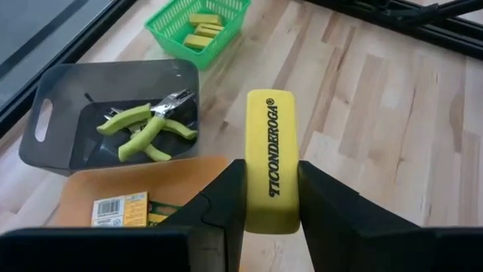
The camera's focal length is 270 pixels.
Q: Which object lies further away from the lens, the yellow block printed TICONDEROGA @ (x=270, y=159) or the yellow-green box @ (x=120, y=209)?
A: Farther: the yellow-green box
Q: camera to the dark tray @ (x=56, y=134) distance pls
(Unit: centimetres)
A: Estimated at 34.8 cm.
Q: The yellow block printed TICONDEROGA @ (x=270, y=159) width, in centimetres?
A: roughly 1.9 cm
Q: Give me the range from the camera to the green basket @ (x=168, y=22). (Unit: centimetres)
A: The camera is 45.1 cm from the green basket @ (x=168, y=22).
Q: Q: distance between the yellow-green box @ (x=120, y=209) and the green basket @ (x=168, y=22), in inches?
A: Close to 11.9 in.
